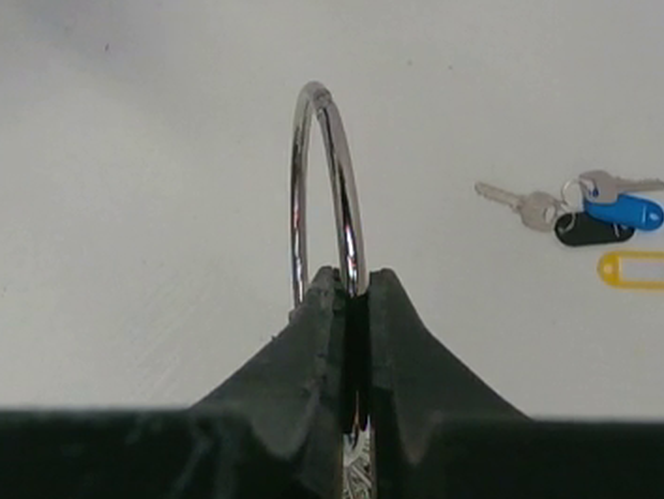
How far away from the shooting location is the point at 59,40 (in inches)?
19.94

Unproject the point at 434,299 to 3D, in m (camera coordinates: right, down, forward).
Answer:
(0.060, 0.029, 0.426)

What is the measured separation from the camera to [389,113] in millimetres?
470

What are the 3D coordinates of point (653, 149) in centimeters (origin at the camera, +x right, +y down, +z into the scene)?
(20.4, -6.3, 44.9)

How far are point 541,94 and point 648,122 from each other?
0.070 metres

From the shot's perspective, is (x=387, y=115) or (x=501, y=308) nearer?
(x=501, y=308)

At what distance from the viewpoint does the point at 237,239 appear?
17.60 inches

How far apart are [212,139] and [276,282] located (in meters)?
0.107

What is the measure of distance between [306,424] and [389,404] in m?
0.012

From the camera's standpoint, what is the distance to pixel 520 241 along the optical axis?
0.435 m

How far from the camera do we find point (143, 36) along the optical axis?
50.3cm

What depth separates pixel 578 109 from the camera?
462 millimetres

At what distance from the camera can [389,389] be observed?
0.086 metres

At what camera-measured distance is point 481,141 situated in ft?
1.505

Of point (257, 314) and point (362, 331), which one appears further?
point (257, 314)

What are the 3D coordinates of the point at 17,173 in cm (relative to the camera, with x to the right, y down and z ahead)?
(-20.1, -4.9, 47.2)

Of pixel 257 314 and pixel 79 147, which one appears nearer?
pixel 257 314

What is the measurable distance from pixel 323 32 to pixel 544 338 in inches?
9.85

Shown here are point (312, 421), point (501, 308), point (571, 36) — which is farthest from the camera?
point (571, 36)

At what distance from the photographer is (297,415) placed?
77 millimetres

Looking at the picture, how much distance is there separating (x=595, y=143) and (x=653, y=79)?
6.5 cm

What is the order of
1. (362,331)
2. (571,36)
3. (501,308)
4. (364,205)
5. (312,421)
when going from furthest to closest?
(571,36) → (364,205) → (501,308) → (362,331) → (312,421)

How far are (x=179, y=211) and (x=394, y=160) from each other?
0.138m
